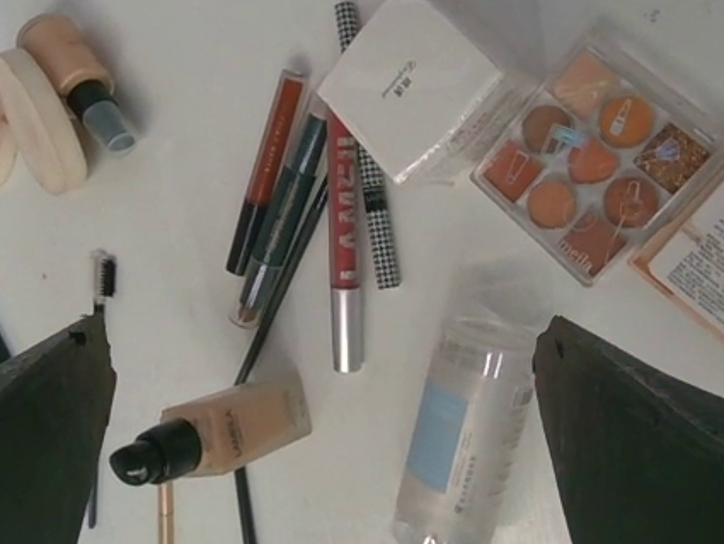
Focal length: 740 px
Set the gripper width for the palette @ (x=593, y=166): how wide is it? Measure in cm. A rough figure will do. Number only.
7
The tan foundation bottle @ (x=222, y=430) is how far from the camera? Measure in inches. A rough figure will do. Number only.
12
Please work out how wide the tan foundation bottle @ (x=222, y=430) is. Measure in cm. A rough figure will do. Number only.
3
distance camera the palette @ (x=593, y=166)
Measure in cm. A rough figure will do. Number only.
27
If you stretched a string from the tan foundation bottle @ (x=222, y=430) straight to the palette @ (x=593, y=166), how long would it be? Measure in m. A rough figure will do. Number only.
0.19
